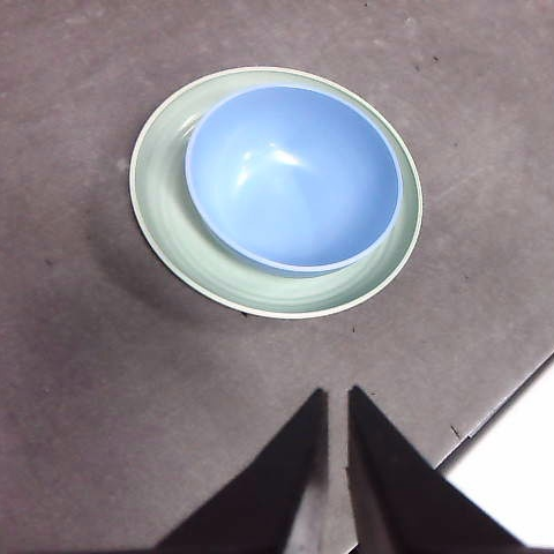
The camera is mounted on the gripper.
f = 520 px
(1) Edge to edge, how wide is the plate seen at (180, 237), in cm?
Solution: 20 centimetres
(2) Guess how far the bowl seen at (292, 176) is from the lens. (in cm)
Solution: 39 centimetres
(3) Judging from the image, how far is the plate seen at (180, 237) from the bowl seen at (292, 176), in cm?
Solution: 9 centimetres
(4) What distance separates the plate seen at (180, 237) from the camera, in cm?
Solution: 35 centimetres
